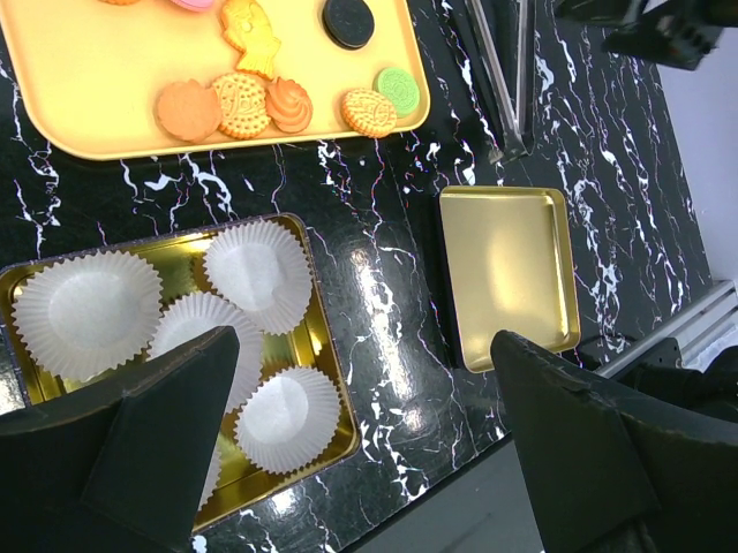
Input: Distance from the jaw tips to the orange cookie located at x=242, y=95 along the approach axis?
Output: 23.1cm
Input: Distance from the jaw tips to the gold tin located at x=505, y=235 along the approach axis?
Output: 25.5cm
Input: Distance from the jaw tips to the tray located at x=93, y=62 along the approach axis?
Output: 21.2cm
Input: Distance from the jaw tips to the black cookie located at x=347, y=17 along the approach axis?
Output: 33.1cm
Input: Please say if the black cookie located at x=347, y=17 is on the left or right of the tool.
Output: Left
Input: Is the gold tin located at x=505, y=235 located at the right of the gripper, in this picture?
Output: Yes
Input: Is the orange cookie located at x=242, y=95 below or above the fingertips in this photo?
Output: Above
